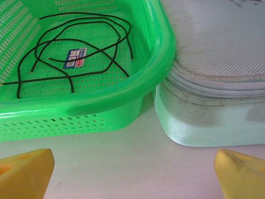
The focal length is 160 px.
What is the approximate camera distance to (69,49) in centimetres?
30.2

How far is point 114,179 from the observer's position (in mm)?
156

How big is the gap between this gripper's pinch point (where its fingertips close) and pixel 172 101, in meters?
0.05

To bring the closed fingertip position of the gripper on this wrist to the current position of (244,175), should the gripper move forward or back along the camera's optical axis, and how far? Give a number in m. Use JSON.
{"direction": "back", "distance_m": 0.023}

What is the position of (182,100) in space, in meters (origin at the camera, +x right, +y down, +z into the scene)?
(0.036, 0.001, 0.115)

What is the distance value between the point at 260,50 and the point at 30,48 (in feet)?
1.17

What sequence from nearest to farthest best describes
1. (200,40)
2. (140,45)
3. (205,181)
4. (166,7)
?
(200,40) < (205,181) < (166,7) < (140,45)

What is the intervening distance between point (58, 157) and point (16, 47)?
22.4 cm

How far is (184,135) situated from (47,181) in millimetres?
112

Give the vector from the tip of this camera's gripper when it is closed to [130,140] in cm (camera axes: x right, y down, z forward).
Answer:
(-0.2, 1.2, 8.6)

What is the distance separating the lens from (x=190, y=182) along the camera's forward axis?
146 millimetres

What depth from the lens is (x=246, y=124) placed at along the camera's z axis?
12.8 centimetres

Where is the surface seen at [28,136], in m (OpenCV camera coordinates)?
(-0.113, 0.041, 0.177)

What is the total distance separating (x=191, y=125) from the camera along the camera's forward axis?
5.19 inches

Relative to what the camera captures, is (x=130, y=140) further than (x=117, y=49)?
No

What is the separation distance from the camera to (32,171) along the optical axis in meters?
0.08

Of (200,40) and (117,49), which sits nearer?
(200,40)

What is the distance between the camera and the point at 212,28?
136 millimetres

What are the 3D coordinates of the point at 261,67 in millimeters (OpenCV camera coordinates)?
(82, -21, 102)

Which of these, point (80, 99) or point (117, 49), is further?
point (117, 49)

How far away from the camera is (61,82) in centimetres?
24.8

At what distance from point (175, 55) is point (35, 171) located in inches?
4.27

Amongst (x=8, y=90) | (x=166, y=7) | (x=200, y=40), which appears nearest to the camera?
(x=200, y=40)

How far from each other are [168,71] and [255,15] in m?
0.11

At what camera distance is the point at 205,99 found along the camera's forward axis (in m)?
0.11

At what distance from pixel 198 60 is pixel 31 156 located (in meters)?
0.12

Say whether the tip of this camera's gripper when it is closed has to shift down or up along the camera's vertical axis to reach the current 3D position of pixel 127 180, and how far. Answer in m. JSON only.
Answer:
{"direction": "down", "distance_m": 0.043}
